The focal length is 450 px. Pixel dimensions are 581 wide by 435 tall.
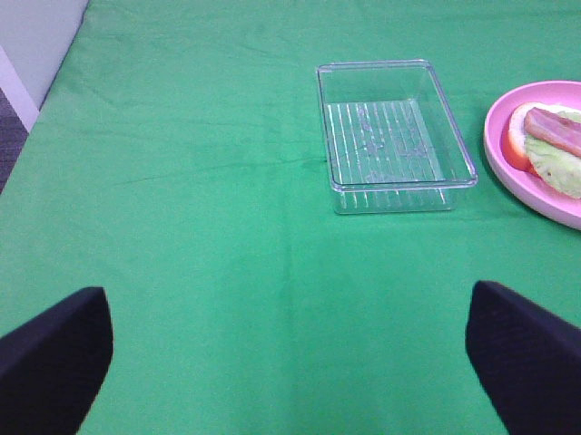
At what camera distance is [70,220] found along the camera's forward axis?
445mm

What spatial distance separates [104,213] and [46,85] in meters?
0.236

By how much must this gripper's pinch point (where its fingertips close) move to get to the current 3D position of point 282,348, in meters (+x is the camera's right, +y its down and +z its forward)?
(-0.005, 0.090, 0.241)

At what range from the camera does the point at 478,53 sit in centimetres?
61.5

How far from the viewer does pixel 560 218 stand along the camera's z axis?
421mm

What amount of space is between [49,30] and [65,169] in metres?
0.222

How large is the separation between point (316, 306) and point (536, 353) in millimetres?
299

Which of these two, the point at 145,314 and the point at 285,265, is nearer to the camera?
the point at 145,314

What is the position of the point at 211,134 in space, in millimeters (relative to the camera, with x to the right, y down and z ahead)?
(-90, -74, 521)

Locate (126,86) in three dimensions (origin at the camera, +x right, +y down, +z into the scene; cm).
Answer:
(-20.8, -14.3, 58.0)

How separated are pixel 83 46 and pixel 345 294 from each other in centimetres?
51.5

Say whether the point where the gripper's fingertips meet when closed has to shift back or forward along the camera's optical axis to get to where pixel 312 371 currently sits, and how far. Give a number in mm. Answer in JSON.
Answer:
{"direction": "forward", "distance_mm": 230}

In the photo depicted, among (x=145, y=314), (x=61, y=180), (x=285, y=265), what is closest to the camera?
(x=145, y=314)

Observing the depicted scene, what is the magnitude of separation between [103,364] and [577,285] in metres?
0.409

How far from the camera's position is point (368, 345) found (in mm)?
362

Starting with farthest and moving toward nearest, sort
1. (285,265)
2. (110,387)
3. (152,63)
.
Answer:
1. (152,63)
2. (285,265)
3. (110,387)

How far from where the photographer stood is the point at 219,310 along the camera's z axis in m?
0.383

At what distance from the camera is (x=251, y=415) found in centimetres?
33.1

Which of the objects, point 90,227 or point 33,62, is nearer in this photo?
point 90,227

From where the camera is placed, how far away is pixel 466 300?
15.19 inches

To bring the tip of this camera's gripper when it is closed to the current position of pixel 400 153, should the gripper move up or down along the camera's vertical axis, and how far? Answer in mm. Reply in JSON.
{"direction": "up", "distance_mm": 81}

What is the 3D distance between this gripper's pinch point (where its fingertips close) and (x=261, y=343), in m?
0.260

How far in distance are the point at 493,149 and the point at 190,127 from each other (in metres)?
0.335

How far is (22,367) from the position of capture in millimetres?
83

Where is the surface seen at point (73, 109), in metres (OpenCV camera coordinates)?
(-0.264, -0.108, 0.553)

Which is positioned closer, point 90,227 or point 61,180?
point 90,227

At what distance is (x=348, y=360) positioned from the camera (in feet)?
1.165
